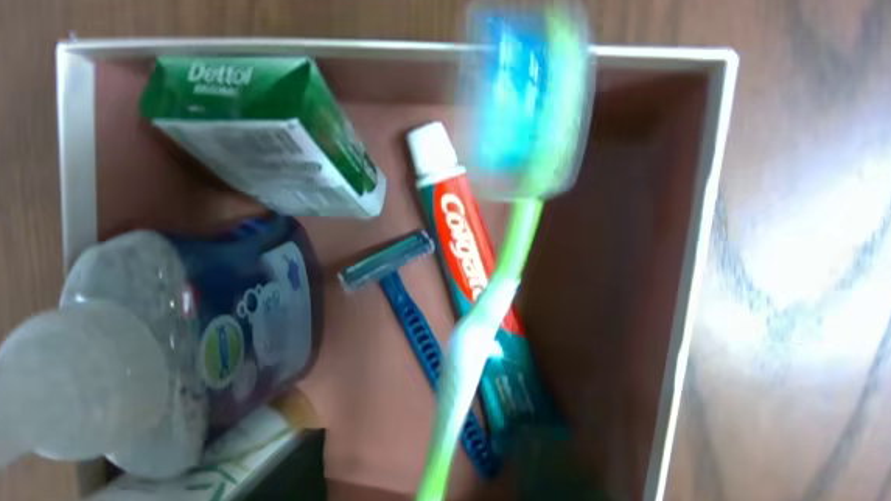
Looking down the gripper's axis, the fingertips are behind the toothpaste tube by 4 inches.
Relative to the gripper, the toothpaste tube is on the right.
